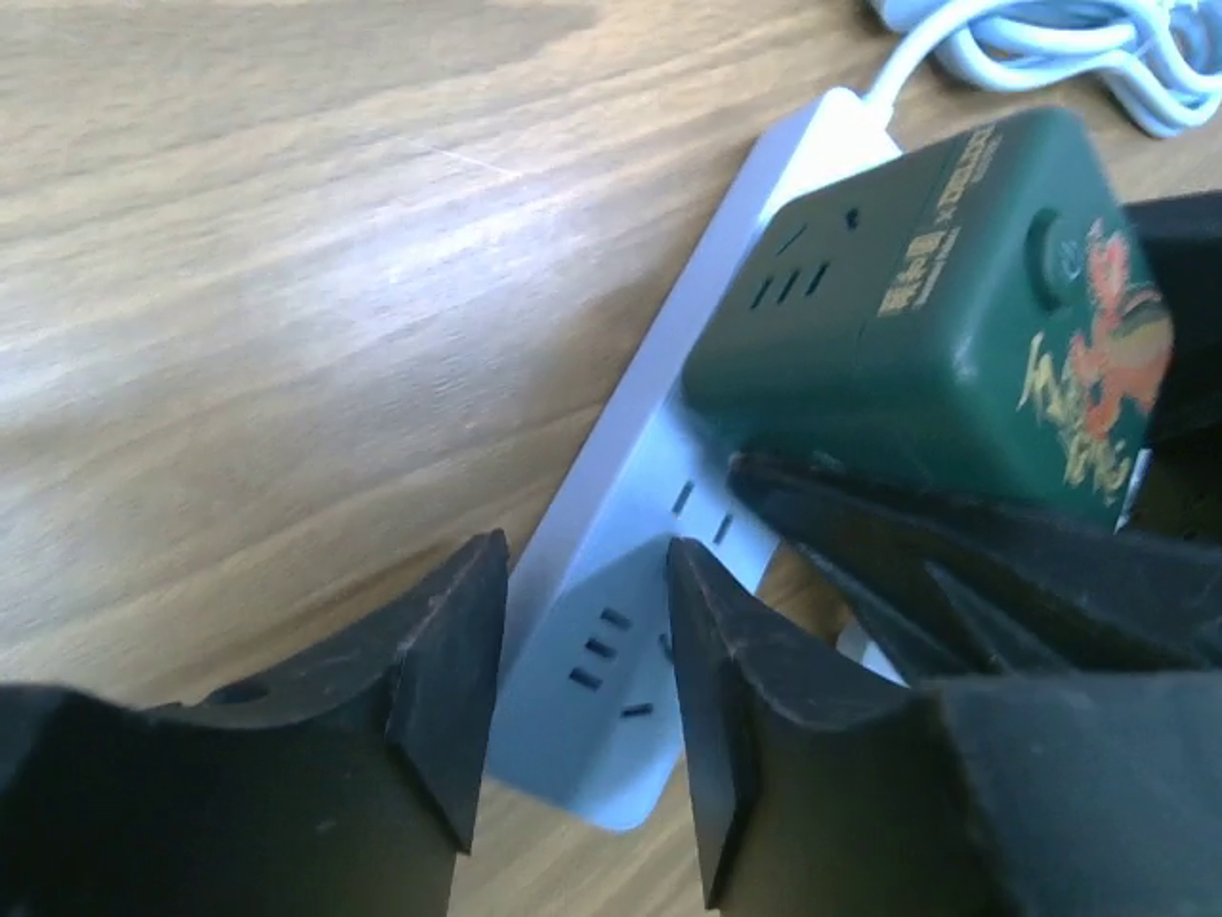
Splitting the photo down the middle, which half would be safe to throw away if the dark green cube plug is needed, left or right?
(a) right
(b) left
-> (b) left
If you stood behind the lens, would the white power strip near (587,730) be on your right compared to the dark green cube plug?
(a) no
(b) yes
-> (a) no
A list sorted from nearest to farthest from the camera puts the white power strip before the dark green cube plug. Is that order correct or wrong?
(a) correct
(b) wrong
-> (b) wrong
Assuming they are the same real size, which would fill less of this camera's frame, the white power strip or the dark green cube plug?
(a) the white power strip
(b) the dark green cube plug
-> (a) the white power strip
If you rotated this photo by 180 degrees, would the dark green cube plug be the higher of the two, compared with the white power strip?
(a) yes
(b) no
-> (b) no
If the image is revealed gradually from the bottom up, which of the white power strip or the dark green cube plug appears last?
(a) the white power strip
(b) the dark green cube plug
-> (b) the dark green cube plug
